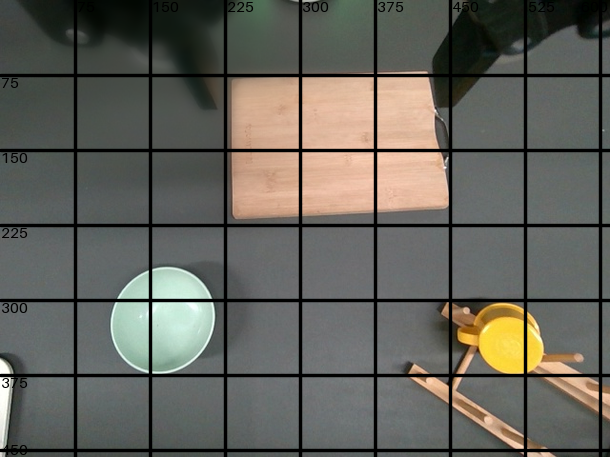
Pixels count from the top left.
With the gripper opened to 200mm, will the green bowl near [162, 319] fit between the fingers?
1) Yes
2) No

1)

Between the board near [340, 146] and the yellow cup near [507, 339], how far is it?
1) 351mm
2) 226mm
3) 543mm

1)

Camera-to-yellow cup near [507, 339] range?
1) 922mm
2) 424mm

2)

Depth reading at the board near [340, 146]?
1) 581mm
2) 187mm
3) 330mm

1)

